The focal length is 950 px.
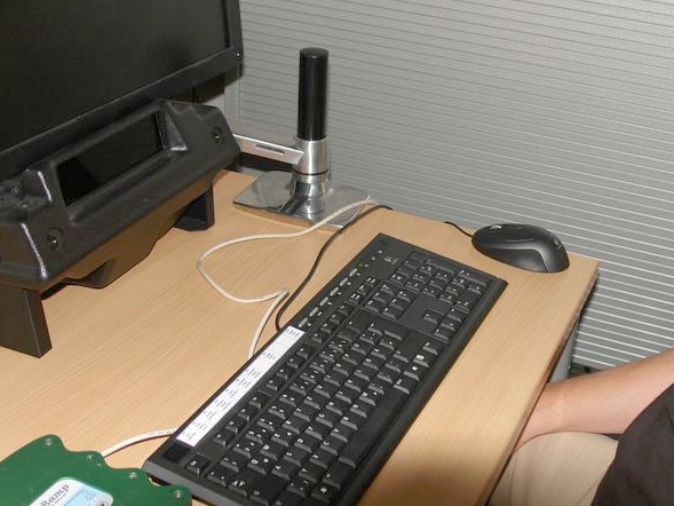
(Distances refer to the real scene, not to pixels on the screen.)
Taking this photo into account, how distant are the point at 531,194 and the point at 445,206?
0.17 meters

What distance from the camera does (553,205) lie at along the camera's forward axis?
1702 mm

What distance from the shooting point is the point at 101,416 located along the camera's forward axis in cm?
93

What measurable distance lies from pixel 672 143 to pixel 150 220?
2.97 feet

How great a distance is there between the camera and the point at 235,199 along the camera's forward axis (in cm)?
132

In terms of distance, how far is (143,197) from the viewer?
1.08 m

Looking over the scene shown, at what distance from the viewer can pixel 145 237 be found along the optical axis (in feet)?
3.72

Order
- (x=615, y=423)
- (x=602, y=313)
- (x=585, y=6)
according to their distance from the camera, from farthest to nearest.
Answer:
(x=602, y=313)
(x=585, y=6)
(x=615, y=423)

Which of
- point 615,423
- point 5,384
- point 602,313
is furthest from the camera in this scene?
point 602,313

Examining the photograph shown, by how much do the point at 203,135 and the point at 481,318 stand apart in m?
0.41

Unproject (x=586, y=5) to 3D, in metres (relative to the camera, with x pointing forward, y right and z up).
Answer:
(1.50, 0.40, 0.40)

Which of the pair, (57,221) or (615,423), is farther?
(615,423)

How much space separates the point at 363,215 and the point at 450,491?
1.70ft

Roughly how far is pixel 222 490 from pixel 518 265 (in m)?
0.53

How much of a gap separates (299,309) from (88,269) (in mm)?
228

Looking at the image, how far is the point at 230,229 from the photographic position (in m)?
1.26

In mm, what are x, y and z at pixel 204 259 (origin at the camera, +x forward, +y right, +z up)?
(1193, -161, -7)

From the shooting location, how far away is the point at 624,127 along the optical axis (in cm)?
157

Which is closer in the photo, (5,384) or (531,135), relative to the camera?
(5,384)

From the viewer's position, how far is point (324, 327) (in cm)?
99

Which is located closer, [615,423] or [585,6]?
[615,423]

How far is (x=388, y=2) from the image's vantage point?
1644 millimetres

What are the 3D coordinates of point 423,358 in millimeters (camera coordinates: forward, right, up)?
(974, 90, -108)
